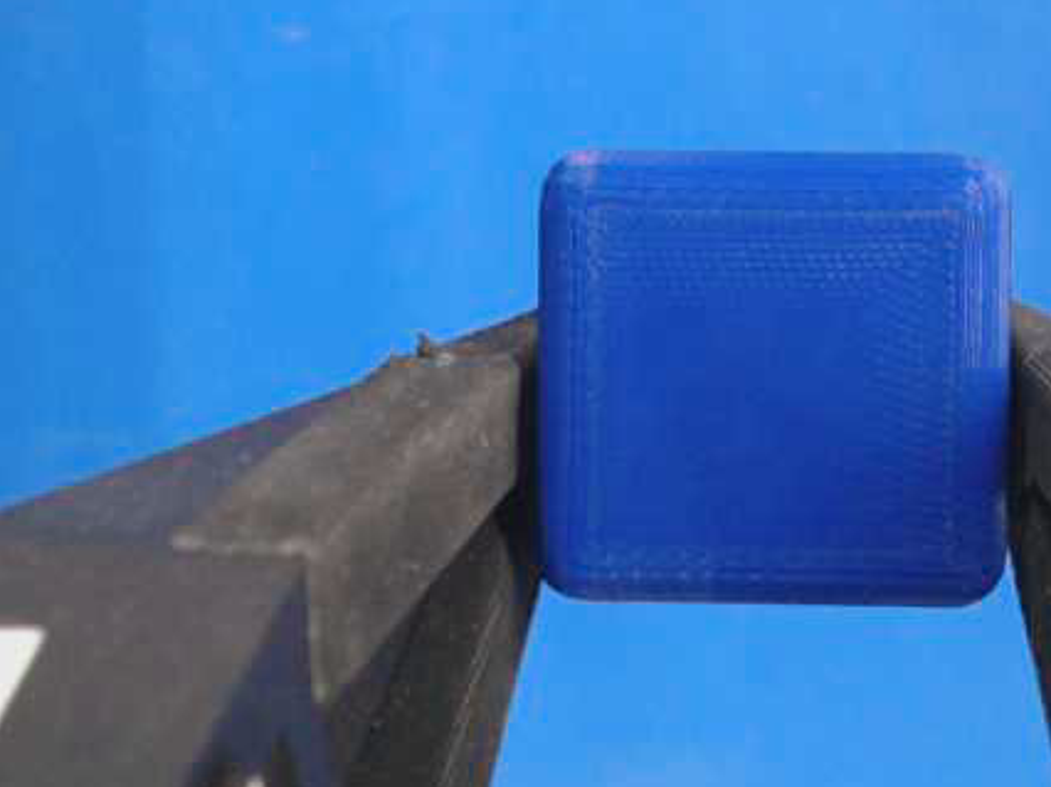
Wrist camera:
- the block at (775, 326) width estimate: 4.1 centimeters
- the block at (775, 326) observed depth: 13.6 centimeters
